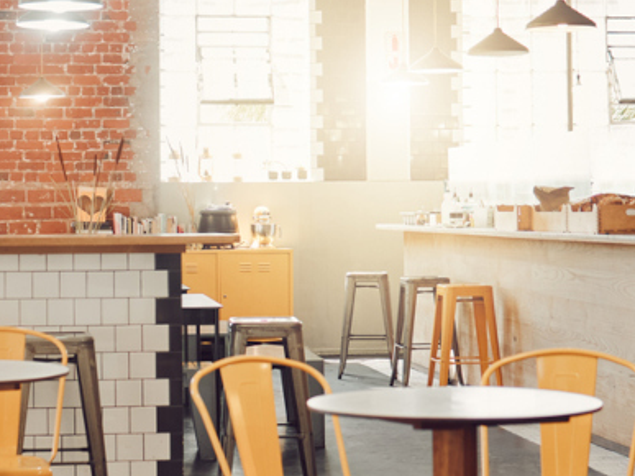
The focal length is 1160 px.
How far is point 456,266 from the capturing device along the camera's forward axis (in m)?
7.99

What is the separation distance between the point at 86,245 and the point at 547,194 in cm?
330

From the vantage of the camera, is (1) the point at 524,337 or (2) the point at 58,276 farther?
(1) the point at 524,337

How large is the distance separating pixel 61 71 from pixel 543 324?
4.64m

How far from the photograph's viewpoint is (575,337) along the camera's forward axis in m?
5.98

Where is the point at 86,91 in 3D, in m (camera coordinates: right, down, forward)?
(-1.86, -1.18, 9.23)

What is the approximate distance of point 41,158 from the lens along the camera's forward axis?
914 cm

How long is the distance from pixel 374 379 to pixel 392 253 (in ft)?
6.33

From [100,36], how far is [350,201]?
8.15 ft

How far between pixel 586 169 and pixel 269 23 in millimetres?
3832

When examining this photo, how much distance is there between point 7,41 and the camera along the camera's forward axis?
9084 millimetres

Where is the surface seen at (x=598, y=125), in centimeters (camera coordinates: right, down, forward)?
(250, -101, 1061)

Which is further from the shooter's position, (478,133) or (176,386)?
(478,133)

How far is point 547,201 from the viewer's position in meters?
6.72

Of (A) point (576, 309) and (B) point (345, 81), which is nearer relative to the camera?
(A) point (576, 309)

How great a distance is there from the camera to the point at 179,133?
9.95 m

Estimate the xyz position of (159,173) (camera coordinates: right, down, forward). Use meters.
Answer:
(-1.32, -0.54, 9.63)

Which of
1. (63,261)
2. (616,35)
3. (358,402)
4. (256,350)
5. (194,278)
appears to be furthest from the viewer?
(616,35)

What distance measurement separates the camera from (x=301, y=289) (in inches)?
388

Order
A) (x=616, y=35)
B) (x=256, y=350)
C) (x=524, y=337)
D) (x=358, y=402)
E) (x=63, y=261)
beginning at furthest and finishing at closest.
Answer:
1. (x=616, y=35)
2. (x=524, y=337)
3. (x=256, y=350)
4. (x=63, y=261)
5. (x=358, y=402)

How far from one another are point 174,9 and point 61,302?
6068mm

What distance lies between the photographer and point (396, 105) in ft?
32.9

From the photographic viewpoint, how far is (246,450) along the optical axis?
2.98 m
